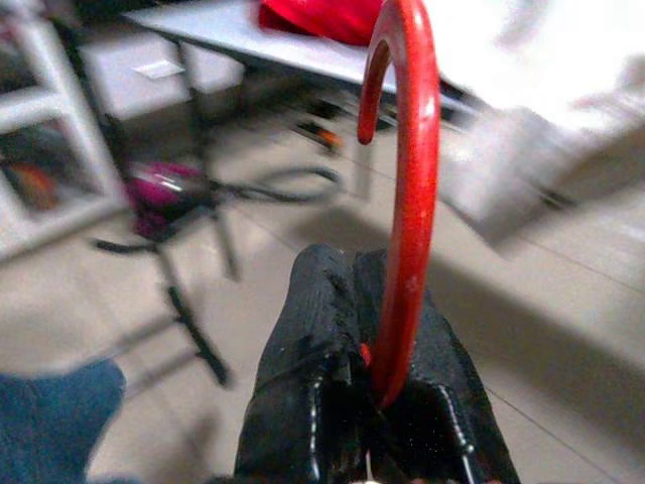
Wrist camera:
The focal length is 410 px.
(1) what depth is point (9, 33) at
Solution: 102.9 cm
(2) Tell me the distance from the camera to point (572, 432).
Solution: 79.6 cm
(3) Point (499, 205) is how far from the camera?
Solution: 27.8 cm
(4) Taking depth into account, what's the distance between point (572, 432) and point (144, 460)?
Solution: 85.9 cm
